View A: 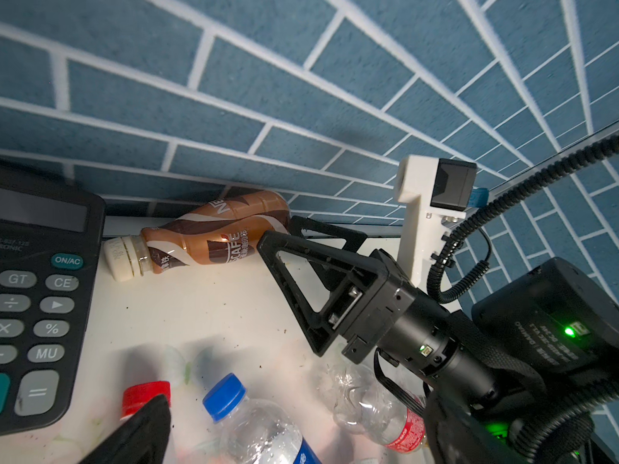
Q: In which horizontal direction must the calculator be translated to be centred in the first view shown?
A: Right
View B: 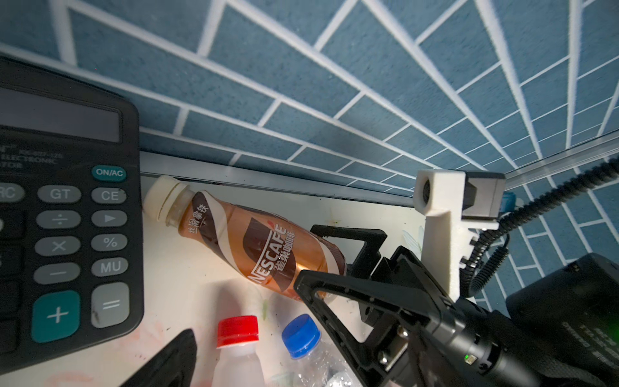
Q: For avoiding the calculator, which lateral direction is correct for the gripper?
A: Right
